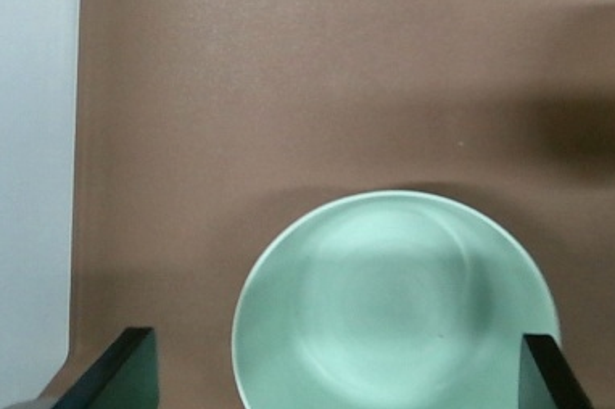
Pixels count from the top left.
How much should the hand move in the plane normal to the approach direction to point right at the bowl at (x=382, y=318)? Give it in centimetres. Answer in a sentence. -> To center the bowl at (x=382, y=318) on the tool axis, the gripper moves 1.2 cm to the right and 2.6 cm down.
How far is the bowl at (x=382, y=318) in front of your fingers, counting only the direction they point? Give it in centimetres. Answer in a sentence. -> The forward offset of the bowl at (x=382, y=318) from the gripper's fingertips along the approach axis is 10.0 cm.
